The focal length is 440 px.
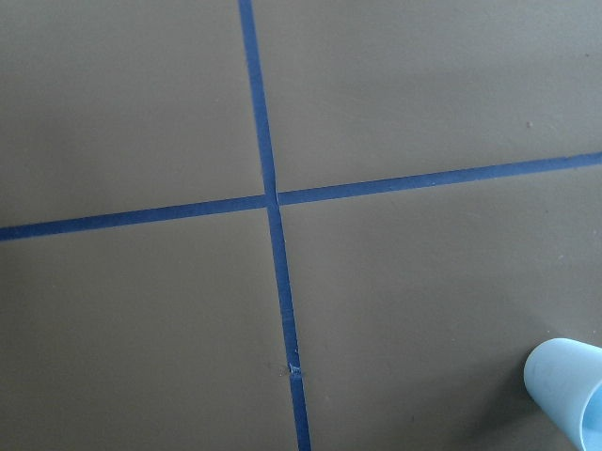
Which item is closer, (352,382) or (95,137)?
(95,137)

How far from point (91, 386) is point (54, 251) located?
105 millimetres

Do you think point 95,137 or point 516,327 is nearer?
point 95,137

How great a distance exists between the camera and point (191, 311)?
13.01 inches

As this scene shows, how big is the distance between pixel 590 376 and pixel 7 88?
0.447m

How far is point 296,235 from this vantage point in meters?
0.334

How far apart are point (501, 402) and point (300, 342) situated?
0.172m

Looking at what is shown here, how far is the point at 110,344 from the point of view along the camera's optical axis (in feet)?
1.072

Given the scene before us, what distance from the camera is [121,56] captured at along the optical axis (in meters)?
0.317

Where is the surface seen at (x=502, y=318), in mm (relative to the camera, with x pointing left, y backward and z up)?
(-161, -351, -73)

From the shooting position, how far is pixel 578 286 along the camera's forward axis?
354mm

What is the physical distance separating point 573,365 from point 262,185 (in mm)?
256

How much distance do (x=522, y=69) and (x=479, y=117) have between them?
0.168 ft

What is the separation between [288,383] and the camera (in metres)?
0.339

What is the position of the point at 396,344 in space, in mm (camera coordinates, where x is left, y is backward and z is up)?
(-75, -345, -92)

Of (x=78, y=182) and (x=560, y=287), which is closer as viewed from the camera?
(x=78, y=182)

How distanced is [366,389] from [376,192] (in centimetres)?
15.5

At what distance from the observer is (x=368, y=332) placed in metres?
0.342

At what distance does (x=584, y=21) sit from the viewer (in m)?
0.344

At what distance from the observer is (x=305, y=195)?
1.093 feet

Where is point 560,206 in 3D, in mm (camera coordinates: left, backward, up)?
(-207, -350, 17)
